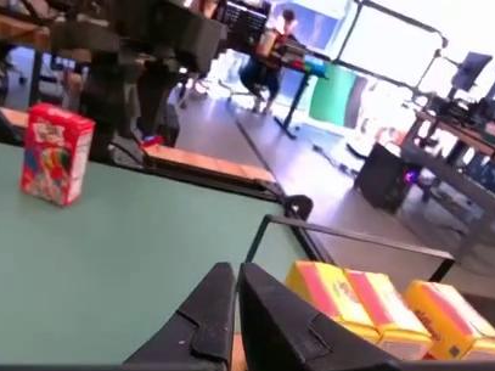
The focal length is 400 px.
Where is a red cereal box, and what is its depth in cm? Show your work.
Position in the image: (57, 135)
Edge pixels: (45, 198), (63, 109)
Size in the image = √((63 − 45)² + (198 − 109)²) = 91 px
Real size ≈ 12.7 cm
Distance from the camera = focal length × real size ÷ size in the image = 400 × 12.7 ÷ 91 = 55.8 cm
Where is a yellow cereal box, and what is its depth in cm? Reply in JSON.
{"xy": [406, 339], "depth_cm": 26.8}
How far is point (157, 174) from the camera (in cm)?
73.7
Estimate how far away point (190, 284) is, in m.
0.509
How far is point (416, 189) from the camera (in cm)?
390.3
